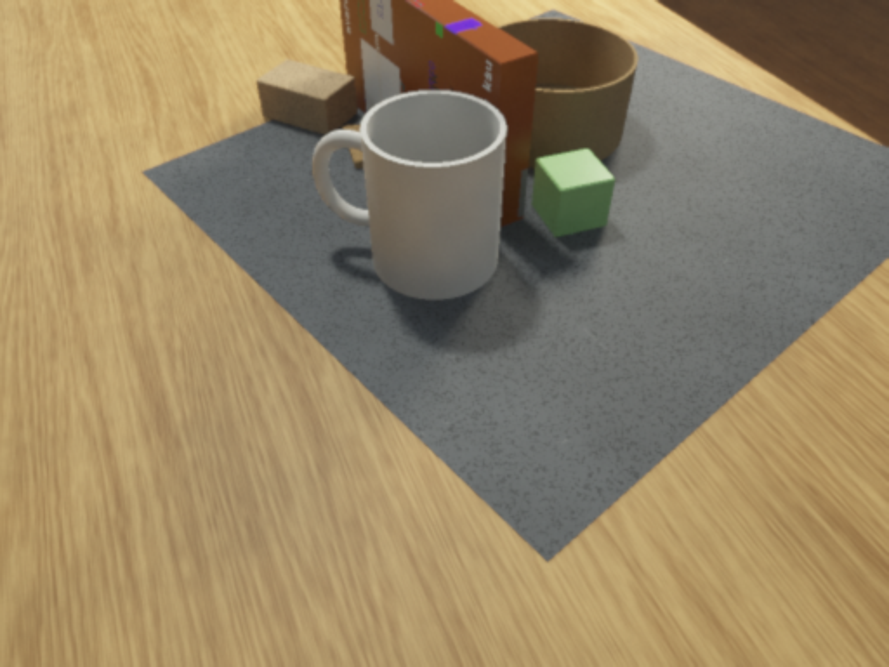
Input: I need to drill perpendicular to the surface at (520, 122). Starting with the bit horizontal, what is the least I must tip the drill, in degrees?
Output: 0°
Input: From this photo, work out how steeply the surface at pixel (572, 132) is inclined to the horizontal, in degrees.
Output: 89°
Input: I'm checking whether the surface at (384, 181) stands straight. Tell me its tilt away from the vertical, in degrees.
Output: 0°
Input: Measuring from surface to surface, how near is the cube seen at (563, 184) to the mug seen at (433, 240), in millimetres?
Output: 41 mm
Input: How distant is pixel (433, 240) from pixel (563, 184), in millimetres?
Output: 104 mm
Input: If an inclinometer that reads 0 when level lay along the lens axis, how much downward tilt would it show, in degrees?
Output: 46°
